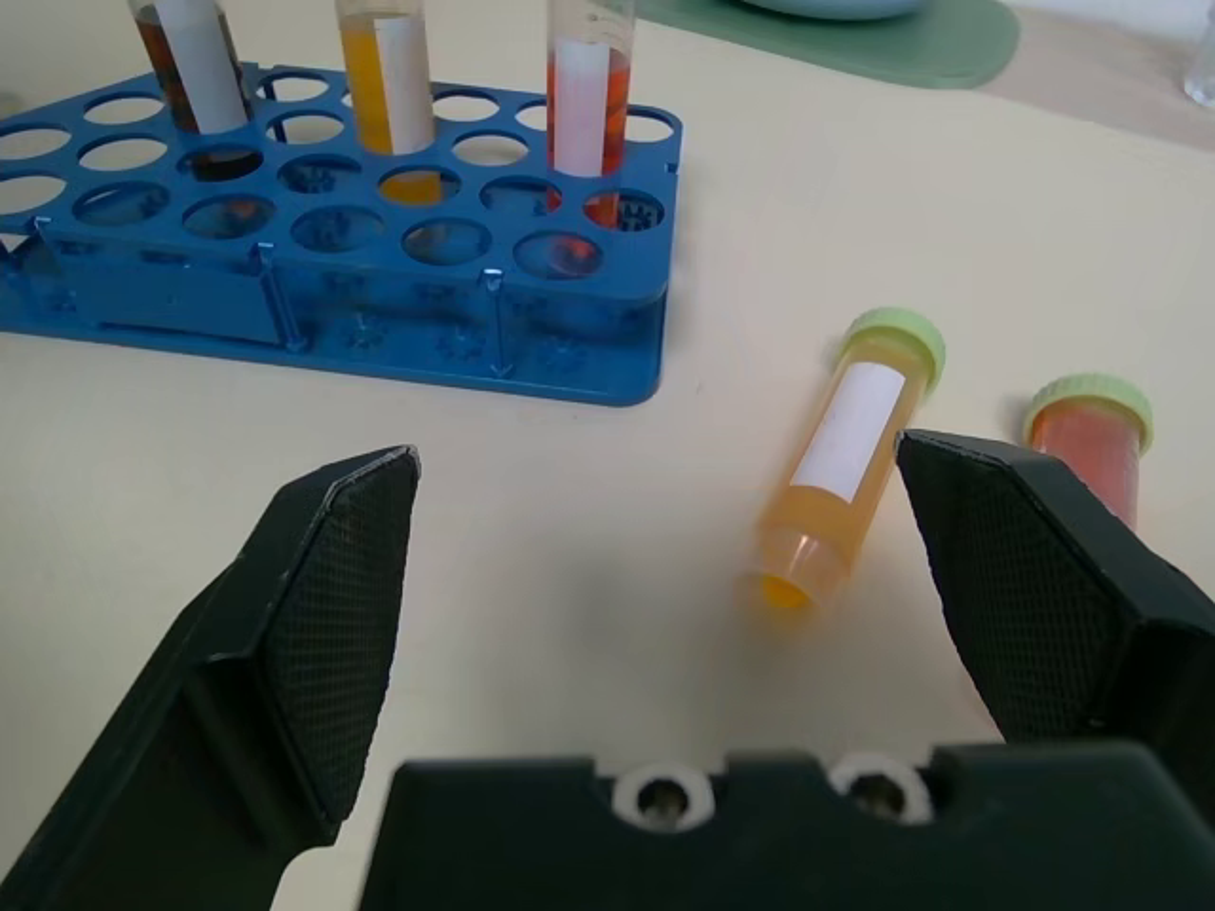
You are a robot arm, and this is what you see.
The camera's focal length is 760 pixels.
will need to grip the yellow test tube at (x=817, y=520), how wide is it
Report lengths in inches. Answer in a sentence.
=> The true width of the yellow test tube at (x=817, y=520) is 1.0 in.
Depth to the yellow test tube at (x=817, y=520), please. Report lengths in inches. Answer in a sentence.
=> The yellow test tube at (x=817, y=520) lies at roughly 7.9 in from the camera.
